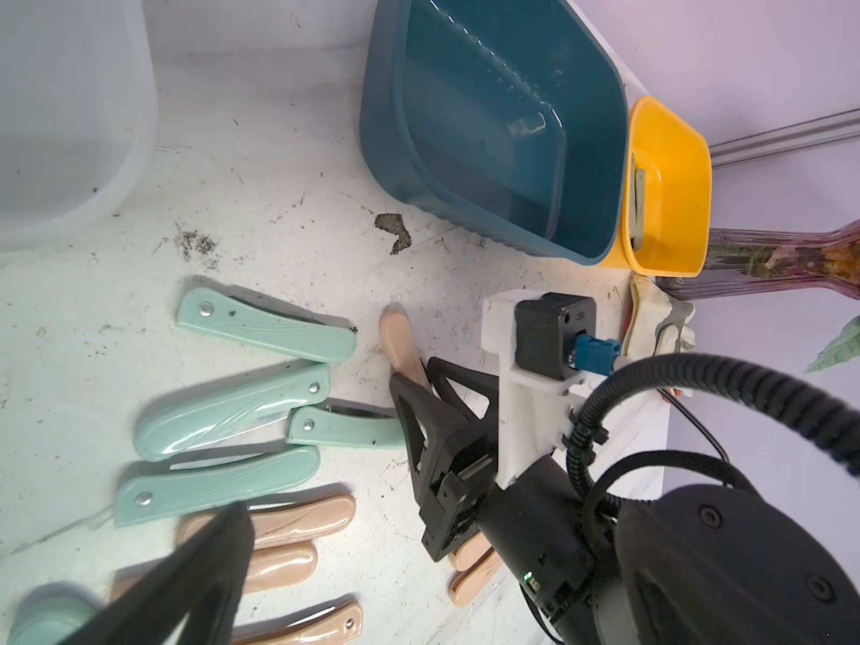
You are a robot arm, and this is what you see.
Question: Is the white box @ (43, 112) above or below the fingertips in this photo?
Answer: above

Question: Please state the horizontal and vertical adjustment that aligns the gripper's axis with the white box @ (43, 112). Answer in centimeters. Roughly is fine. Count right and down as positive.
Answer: -17, -9

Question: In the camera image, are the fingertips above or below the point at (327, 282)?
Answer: below

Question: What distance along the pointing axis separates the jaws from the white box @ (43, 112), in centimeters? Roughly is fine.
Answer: 11

